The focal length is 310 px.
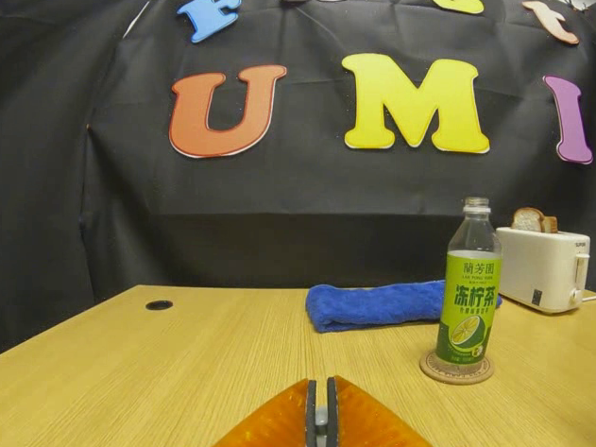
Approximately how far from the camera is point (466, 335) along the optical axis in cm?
24.6

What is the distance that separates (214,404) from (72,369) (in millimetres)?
194

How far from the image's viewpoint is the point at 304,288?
0.657 meters

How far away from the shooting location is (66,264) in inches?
24.88

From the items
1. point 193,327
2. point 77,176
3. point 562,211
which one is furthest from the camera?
point 77,176

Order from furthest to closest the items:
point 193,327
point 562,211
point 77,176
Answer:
point 77,176
point 562,211
point 193,327

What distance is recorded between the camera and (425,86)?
0.613 meters

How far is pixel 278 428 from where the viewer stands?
0.090 metres

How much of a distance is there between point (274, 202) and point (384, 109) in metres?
0.353

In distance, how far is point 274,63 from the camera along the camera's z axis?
694 millimetres

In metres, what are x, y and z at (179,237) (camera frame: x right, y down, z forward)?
(-0.285, 0.033, 0.690)

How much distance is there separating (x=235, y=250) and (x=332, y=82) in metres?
0.508

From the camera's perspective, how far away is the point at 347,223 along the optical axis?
2.086 ft

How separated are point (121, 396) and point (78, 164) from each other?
0.754m

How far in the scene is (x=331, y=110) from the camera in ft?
2.151

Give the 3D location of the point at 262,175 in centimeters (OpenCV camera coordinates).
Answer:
(-8.1, -12.4, 67.0)

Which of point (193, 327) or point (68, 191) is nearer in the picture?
point (193, 327)

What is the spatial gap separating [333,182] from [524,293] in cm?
46.4

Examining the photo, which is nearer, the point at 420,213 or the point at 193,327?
the point at 193,327

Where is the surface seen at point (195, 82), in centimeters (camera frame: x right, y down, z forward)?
(-28.3, -44.7, 72.0)

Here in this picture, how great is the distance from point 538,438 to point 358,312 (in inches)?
12.89

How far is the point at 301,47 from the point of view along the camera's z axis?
684mm
